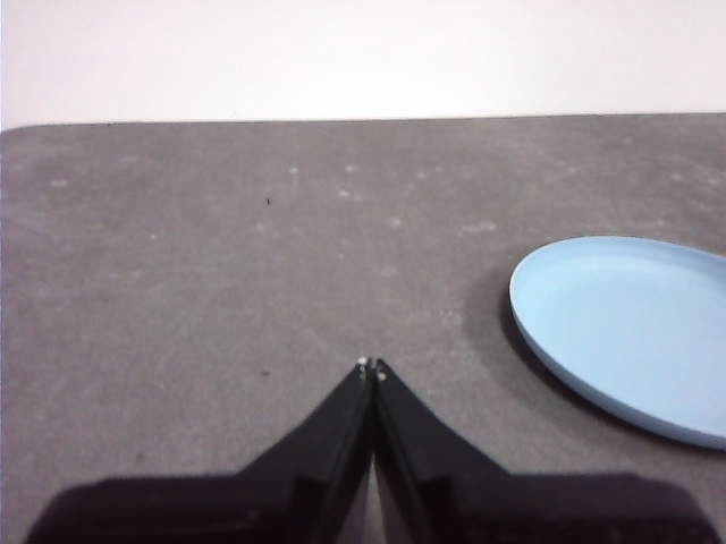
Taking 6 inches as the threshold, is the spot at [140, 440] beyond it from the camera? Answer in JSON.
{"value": true}
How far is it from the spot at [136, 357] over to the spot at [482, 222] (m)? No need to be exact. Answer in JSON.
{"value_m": 0.32}
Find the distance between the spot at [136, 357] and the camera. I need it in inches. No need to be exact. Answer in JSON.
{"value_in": 12}
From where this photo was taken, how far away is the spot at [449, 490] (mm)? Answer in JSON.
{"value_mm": 57}
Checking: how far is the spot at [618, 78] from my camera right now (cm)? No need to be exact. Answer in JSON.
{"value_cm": 81}
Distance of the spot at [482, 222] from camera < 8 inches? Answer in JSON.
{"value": false}
